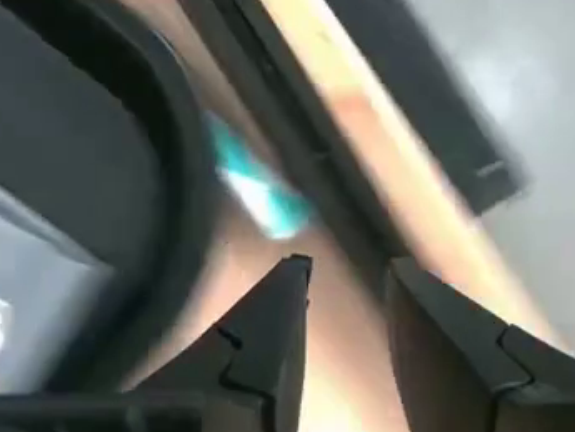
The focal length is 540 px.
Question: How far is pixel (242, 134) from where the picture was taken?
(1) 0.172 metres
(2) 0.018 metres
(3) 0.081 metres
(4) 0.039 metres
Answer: 1

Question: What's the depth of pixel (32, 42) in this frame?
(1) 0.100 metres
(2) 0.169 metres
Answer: 2

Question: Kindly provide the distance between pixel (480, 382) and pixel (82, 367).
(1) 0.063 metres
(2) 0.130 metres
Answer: 2

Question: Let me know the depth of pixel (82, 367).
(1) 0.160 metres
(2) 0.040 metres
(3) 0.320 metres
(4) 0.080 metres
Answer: 1

